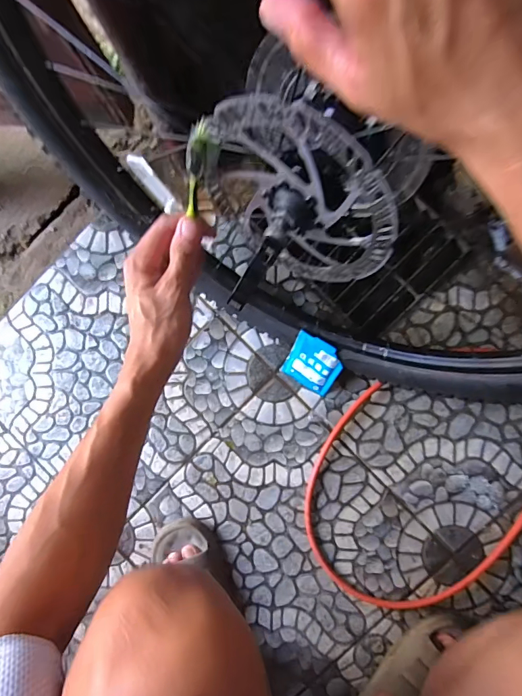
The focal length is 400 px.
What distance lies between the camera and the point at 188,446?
0.663 metres

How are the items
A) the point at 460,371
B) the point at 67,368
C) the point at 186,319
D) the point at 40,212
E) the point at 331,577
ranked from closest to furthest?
the point at 186,319
the point at 460,371
the point at 331,577
the point at 67,368
the point at 40,212

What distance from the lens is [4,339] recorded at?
0.727 metres

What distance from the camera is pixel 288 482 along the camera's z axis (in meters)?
0.629

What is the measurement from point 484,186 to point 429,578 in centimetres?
59.5

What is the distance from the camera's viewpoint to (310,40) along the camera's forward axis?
0.738 ft

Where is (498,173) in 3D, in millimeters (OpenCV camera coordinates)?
(112, -78, 202)

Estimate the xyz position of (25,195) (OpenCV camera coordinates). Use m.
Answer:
(-0.428, -0.261, 0.800)

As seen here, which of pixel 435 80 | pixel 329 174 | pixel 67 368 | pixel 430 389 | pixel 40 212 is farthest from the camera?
pixel 40 212

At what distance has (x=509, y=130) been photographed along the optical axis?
0.189m

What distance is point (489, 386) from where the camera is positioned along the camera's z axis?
17.82 inches

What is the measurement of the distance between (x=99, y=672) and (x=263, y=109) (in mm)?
338

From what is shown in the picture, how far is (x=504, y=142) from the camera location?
0.192m

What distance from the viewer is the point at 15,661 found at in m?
0.241

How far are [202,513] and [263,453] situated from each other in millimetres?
146

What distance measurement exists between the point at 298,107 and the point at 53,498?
33.4 centimetres

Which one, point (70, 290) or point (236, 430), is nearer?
point (236, 430)

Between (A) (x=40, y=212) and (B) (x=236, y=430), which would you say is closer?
(B) (x=236, y=430)

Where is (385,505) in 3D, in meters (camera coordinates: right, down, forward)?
(0.202, 0.258, 0.602)

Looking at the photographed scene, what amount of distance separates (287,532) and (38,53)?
0.645 meters

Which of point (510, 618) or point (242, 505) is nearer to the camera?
point (510, 618)

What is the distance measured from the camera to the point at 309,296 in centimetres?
67.4

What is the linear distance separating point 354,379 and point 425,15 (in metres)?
0.515
